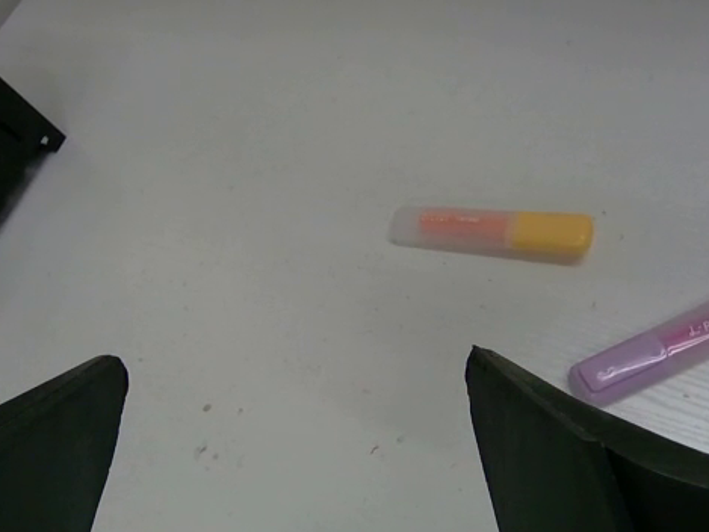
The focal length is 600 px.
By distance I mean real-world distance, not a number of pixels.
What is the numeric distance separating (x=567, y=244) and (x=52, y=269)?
0.40m

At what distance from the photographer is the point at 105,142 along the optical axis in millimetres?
535

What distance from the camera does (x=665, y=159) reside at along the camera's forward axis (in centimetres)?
36.0

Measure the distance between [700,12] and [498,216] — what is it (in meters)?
0.19

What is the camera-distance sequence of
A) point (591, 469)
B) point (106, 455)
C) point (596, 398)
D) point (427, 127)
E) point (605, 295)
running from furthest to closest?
point (427, 127), point (605, 295), point (596, 398), point (106, 455), point (591, 469)

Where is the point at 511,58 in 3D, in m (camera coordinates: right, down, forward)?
(0.110, -0.146, 0.431)

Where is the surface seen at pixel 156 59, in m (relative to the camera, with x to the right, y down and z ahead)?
(-0.190, -0.198, 0.567)

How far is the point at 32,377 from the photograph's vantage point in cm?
43.6

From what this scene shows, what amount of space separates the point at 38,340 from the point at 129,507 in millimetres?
167

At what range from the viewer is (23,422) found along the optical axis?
0.10m

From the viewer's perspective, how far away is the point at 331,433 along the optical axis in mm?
345

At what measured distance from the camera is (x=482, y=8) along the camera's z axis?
46.2 cm

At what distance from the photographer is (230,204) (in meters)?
0.45

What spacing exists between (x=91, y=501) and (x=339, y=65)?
1.379 feet

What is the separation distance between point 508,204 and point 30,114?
42.3 cm

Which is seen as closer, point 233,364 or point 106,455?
point 106,455

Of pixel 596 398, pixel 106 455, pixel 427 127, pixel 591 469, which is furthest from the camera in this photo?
pixel 427 127

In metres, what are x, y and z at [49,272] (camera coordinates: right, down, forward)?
(-0.255, 0.006, 0.481)

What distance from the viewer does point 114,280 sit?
45.4cm

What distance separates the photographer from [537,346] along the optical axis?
1.090 feet

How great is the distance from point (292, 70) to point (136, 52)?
192 mm

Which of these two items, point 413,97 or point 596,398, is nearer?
point 596,398

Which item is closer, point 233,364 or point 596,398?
point 596,398
